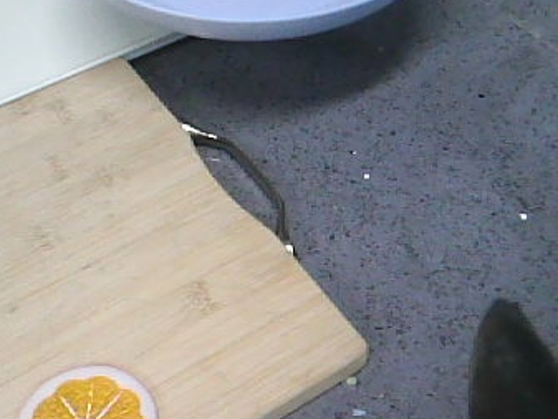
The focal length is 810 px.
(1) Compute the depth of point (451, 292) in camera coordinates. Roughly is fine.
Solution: Approximately 39 centimeters.
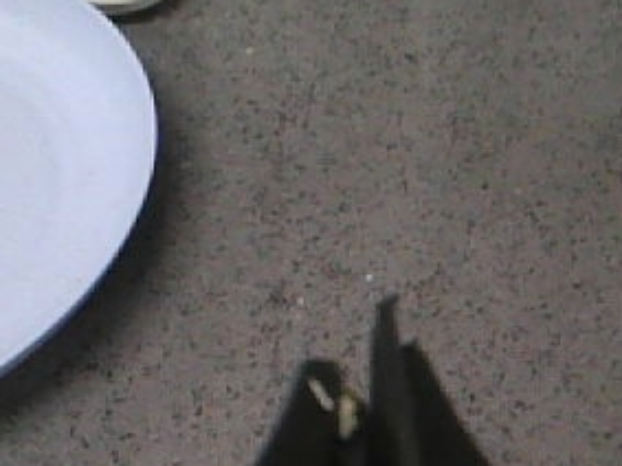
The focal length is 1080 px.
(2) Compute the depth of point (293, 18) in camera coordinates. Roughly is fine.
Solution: Approximately 46 centimeters.
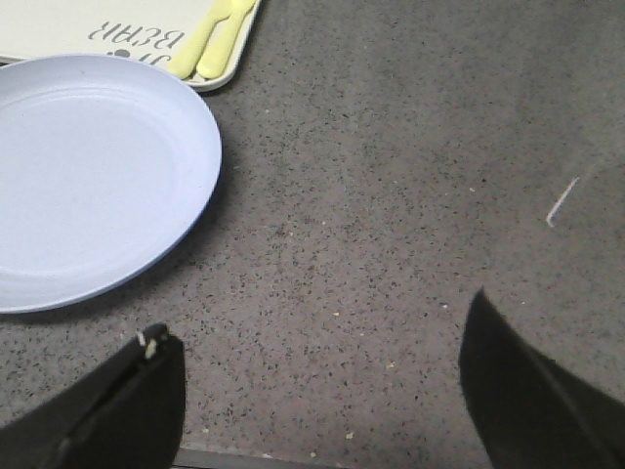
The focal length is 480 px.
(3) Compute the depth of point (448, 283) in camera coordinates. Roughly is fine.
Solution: Approximately 33 centimeters.
